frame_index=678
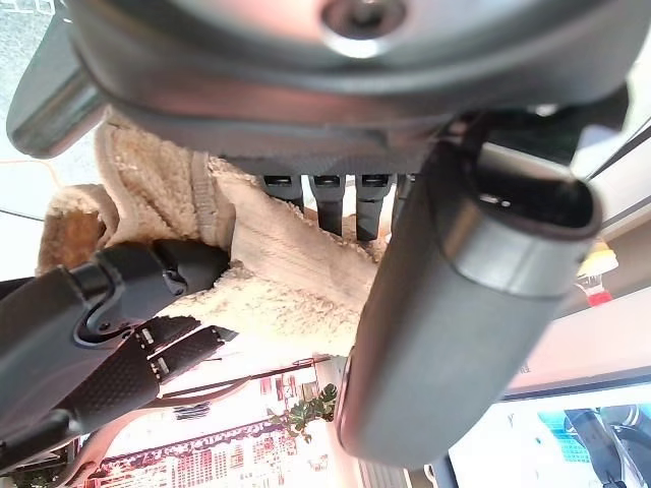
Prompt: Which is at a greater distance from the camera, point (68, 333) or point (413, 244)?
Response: point (68, 333)

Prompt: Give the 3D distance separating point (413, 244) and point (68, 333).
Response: 14.7 centimeters

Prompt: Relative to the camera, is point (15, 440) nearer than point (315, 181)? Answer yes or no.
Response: no

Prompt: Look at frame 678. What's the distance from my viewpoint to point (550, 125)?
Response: 5.7 centimeters

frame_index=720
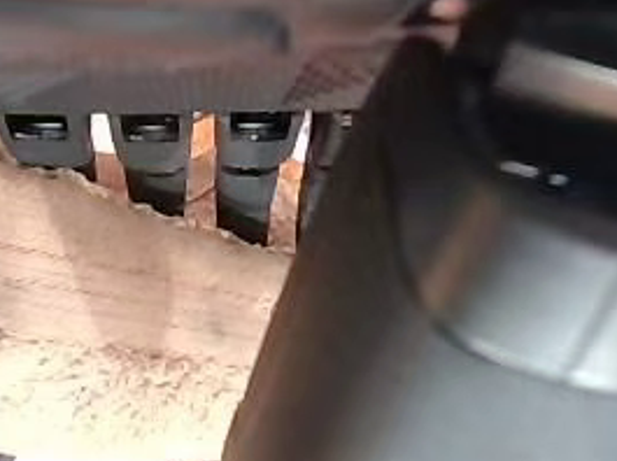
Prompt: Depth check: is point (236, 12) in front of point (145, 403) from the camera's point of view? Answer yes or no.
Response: yes

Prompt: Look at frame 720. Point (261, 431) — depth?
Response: 7.0 centimeters

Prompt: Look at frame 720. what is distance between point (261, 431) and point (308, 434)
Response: 0.7 centimeters

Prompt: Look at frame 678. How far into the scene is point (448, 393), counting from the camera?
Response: 6.7 centimeters

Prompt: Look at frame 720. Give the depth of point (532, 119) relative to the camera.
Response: 5.8 centimeters

